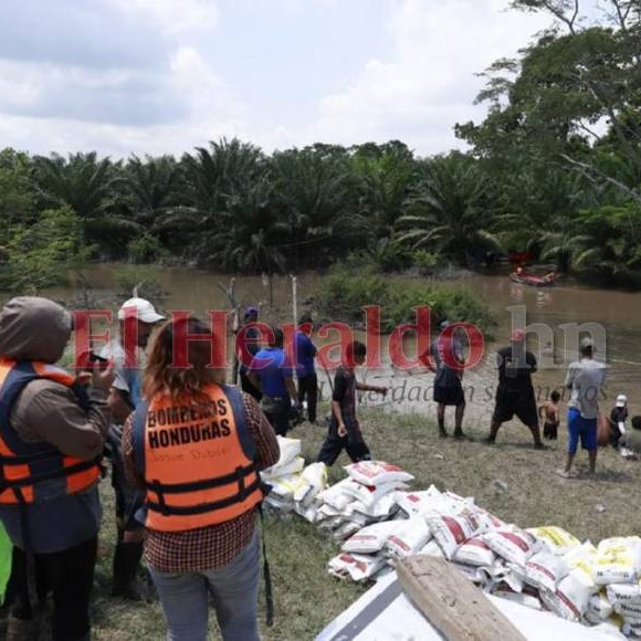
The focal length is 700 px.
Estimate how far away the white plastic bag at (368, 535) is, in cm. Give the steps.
Endpoints: (341, 551), (402, 520)
Physical size ≈ 43.1 cm
Apparent size = √((402 - 341)² + (551 - 520)²) = 68 px
Depth = focal length × physical size / apparent size = 700 × 43.1 / 68 = 443.7 cm
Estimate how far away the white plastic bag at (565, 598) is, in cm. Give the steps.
Endpoints: (551, 612), (593, 580)
Physical size ≈ 29.1 cm
Apparent size = √((593 - 551)² + (612 - 580)²) = 53 px
Depth = focal length × physical size / apparent size = 700 × 29.1 / 53 = 384.3 cm
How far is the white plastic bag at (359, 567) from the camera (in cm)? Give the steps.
Endpoints: (327, 561), (384, 567)
Physical size ≈ 35.4 cm
Apparent size = √((384 - 327)² + (567 - 561)²) = 57 px
Depth = focal length × physical size / apparent size = 700 × 35.4 / 57 = 434.7 cm
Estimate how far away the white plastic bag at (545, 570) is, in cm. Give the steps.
Endpoints: (522, 570), (567, 570)
Physical size ≈ 25.6 cm
Apparent size = 567 - 522 = 45 px
Depth = focal length × physical size / apparent size = 700 × 25.6 / 45 = 398.2 cm
